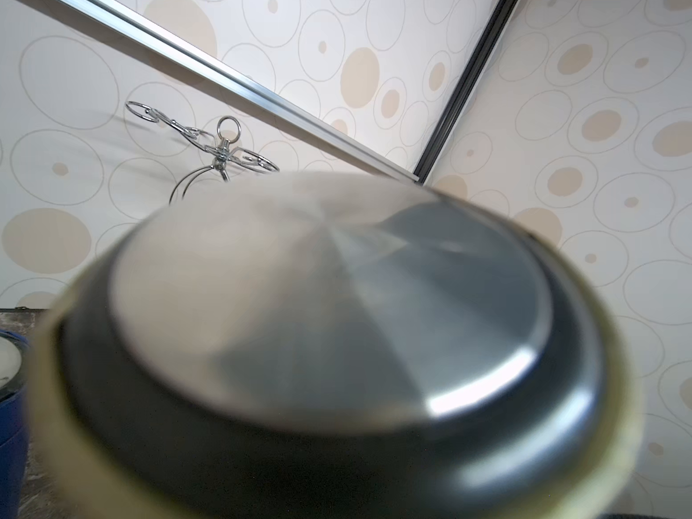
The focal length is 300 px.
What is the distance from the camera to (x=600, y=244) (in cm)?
62.5

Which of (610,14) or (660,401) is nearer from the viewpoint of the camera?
(660,401)

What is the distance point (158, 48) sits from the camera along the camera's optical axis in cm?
38.2

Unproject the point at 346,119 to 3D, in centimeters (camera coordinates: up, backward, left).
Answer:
(28.7, -66.1, 0.2)

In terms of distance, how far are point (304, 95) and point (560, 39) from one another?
579 mm

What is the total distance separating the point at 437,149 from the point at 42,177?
0.843m

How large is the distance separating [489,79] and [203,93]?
0.700 metres

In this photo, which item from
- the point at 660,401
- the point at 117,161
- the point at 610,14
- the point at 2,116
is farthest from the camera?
the point at 610,14

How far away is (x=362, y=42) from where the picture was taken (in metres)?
0.600

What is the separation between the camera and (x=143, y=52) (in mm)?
397

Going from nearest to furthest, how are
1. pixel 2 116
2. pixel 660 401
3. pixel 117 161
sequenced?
pixel 2 116
pixel 117 161
pixel 660 401

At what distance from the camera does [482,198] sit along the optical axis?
780 mm

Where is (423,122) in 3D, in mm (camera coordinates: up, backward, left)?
(337, -812, -199)

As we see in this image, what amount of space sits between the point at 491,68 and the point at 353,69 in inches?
16.00

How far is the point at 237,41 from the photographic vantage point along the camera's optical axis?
0.463 meters

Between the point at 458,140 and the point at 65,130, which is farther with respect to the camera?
the point at 458,140

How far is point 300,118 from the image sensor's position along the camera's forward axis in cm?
56.1

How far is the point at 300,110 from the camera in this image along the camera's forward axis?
551mm

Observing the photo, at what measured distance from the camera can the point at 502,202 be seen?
2.461ft

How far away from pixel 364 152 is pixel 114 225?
0.521 m

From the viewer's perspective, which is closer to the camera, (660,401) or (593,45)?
(660,401)

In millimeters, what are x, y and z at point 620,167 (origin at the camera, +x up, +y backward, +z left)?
(162, -616, -512)

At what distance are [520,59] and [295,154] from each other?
581 mm
